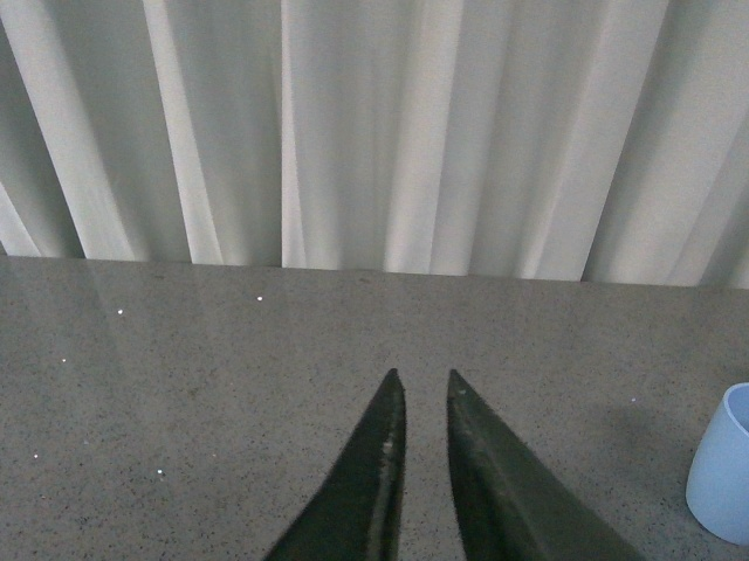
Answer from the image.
**How far is the blue cup near column 719, row 473 from where the fingertips are? Answer in a sentence.**
I estimate 13.9 inches.

